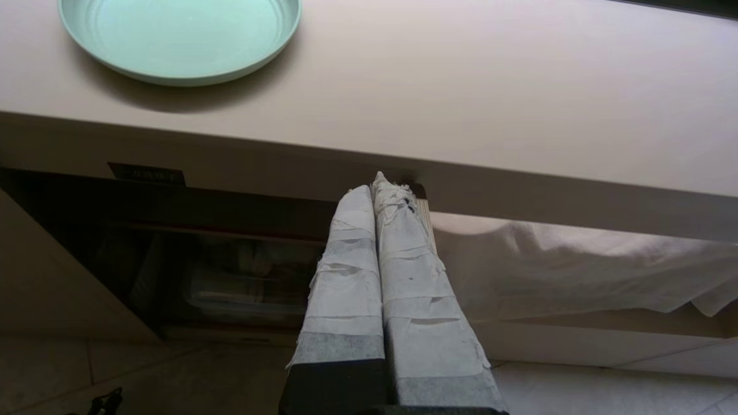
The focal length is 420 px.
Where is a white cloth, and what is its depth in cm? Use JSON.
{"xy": [529, 270], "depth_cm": 73.1}
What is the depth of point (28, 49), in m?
0.35
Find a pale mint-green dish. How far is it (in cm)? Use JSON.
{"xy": [180, 34], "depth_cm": 38.4}
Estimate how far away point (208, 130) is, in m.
0.33
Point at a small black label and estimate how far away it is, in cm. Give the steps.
Location: (128, 173)
Opposite edges: (112, 170), (184, 178)
Apparent span = √((184 - 112)² + (178 - 170)²) = 72 px
Physical span ≈ 6.8 cm
Distance = focal length × physical span / apparent span = 420 × 6.8 / 72 = 39.7 cm
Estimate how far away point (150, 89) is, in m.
0.34
